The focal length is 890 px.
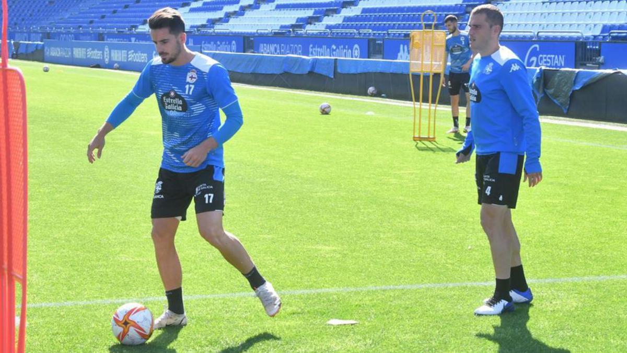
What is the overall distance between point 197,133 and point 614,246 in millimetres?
4283

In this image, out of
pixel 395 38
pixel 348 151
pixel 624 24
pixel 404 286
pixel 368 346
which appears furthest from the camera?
pixel 395 38

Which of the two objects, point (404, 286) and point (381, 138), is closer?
point (404, 286)

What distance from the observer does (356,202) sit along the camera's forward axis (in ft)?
33.3

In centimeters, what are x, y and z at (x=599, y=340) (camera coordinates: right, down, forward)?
(172, 99, 538)

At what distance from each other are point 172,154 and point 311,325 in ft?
4.59

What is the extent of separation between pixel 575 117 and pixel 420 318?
1476 cm

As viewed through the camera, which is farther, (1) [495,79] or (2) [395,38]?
(2) [395,38]

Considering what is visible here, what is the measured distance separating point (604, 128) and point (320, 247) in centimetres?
1122

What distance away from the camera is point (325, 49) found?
3425 centimetres

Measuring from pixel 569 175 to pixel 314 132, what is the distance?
6.20 metres

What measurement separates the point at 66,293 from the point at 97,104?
17.4 metres

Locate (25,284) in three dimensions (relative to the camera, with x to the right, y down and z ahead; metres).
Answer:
(-1.16, 0.44, 3.60)

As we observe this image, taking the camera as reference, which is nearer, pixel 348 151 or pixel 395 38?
pixel 348 151

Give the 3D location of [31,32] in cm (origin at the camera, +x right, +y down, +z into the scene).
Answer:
(-1931, -988, 6122)

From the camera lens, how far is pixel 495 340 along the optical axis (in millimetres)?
5402

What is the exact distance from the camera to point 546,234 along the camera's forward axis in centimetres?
860

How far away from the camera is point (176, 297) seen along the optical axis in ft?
18.6

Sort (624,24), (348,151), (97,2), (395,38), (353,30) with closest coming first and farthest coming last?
(348,151), (624,24), (395,38), (353,30), (97,2)

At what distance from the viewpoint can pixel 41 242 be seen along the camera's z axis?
8.05 metres

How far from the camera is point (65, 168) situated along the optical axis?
12.6 meters

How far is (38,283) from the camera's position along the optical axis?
6.65 m

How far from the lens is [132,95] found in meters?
5.87
